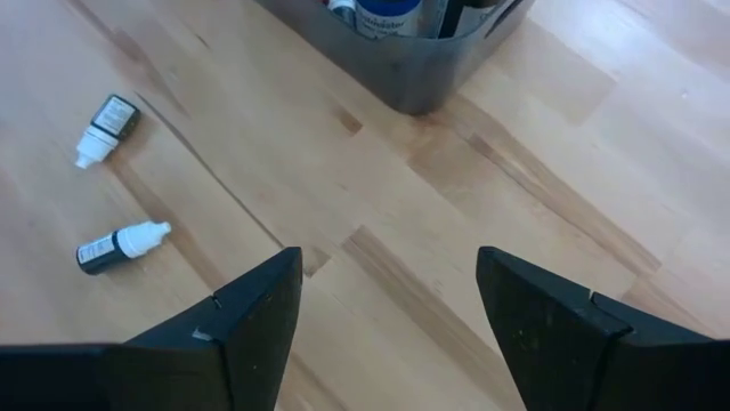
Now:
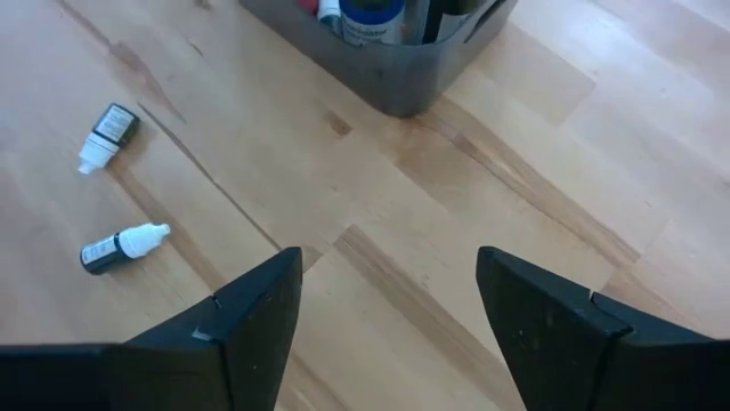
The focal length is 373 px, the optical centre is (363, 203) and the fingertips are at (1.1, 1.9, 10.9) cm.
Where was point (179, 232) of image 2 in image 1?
[180, 231]
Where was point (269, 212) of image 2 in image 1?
[274, 211]
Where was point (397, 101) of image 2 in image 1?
[410, 97]
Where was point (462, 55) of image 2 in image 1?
[481, 50]
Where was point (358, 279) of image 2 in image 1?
[366, 281]
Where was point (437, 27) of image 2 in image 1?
[456, 20]
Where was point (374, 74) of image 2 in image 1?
[389, 68]
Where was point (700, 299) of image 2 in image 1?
[724, 310]
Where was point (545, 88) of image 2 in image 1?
[564, 86]
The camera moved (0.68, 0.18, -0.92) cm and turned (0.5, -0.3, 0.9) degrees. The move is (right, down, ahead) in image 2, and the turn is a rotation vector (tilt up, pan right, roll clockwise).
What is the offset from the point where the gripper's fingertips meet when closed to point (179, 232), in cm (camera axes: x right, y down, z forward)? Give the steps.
Match in image 1: (180, 231)
Lens distortion: small
Without the rotation = (180, 231) rotated by (-0.5, 0.3, -0.9) degrees = (183, 237)
Shift in y = 237 - 232 = 5 px, too small to triangulate
Depth by eye ≈ 22.9 cm
Right of the camera = (x - centre x) · depth / focal length = (179 - 363) · 22.9 / 373 = -11.3 cm
Down from the camera = (y - centre y) · depth / focal length = (232 - 203) · 22.9 / 373 = 1.8 cm
From the fingertips = (right, down, depth) - fingertips = (-11.3, 1.8, 22.9) - (1.1, 1.9, 10.9) = (-12.4, -0.1, 12.0) cm
Is that point where the fingertips would close? no
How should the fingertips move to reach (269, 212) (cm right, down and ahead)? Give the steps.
Match in image 1: (274, 211)
Lens distortion: small
Without the rotation = (274, 211) rotated by (-0.5, 0.3, -0.9) degrees = (276, 216)
Shift in x = 276 - 269 = 7 px, too small to triangulate
Depth by eye ≈ 22.9 cm
Right of the camera = (x - centre x) · depth / focal length = (269 - 363) · 22.9 / 373 = -5.8 cm
Down from the camera = (y - centre y) · depth / focal length = (212 - 203) · 22.9 / 373 = 0.6 cm
From the fingertips = (right, down, depth) - fingertips = (-5.8, 0.6, 22.9) - (1.1, 1.9, 10.9) = (-6.9, -1.3, 12.0) cm
Is that point where the fingertips would close? no
